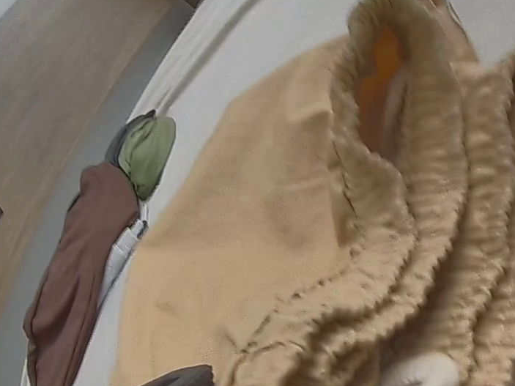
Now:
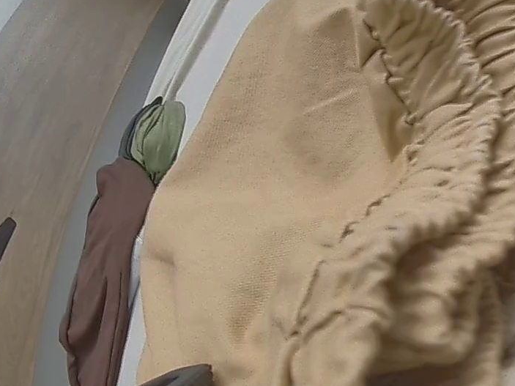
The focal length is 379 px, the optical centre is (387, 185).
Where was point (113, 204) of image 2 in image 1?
[94, 207]
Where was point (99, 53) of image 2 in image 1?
[100, 48]
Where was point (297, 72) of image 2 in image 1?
[285, 155]
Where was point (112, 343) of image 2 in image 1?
[77, 340]
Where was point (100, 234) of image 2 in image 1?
[78, 233]
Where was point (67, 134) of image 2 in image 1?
[56, 123]
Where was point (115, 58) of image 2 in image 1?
[114, 56]
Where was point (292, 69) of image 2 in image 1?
[282, 151]
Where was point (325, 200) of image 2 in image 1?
[295, 268]
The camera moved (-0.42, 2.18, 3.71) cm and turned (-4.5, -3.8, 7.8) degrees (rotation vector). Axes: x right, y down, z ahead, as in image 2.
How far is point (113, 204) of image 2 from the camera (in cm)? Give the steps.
In image 1: (94, 207)
Lens distortion: too large to triangulate
Depth by eye ~ 45.8 cm
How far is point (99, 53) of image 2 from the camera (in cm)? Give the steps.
In image 1: (100, 48)
Lens distortion: too large to triangulate
Depth by eye ~ 90.3 cm
